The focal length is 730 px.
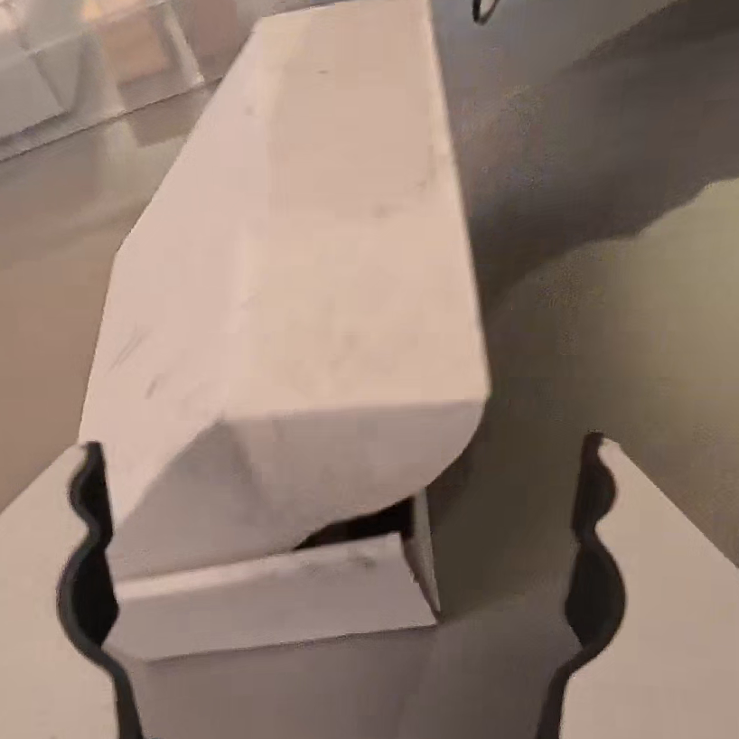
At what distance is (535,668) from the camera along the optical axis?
0.664 ft

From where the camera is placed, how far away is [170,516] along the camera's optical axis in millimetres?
173

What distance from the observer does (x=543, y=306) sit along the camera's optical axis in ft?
0.97

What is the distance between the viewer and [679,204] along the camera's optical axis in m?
0.31

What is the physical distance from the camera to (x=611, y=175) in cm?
33.2

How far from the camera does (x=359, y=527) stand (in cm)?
19.6

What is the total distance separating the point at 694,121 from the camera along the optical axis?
34.1 centimetres

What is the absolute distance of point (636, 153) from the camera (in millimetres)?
338

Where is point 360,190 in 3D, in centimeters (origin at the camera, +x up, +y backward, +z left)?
(3.8, -18.1, 0.3)

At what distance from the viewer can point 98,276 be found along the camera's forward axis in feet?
1.26
